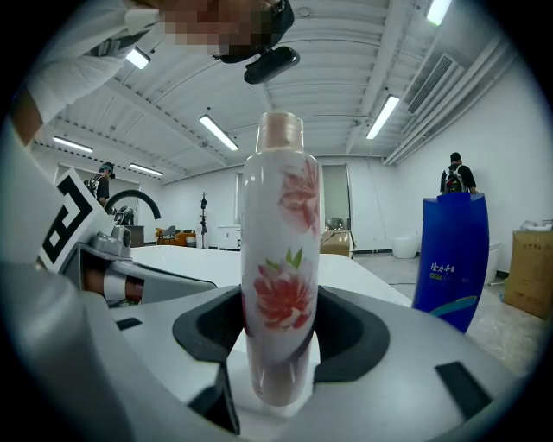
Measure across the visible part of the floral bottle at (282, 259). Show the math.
True size ≈ 4.2 cm
Opposite edges: (241, 258), (318, 260)
Size in the image = sqrt((318 - 241)^2 + (260 - 258)^2) = 77 px
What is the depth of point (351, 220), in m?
3.31
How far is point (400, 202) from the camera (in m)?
2.86
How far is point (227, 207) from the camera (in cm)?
400.8
